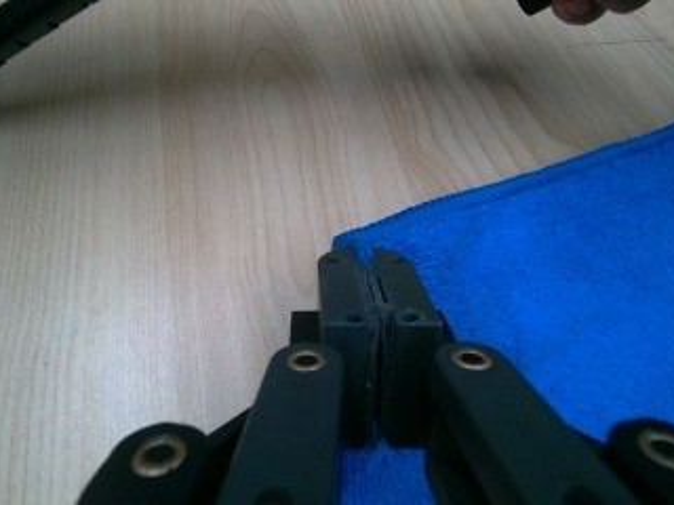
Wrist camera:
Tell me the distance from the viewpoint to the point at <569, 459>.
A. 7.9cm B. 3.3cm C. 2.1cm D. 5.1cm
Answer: D
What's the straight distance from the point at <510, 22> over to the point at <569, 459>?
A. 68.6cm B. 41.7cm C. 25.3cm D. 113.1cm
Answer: C
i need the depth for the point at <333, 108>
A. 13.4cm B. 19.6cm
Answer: B
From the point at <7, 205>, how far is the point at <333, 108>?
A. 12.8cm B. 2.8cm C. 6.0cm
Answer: A
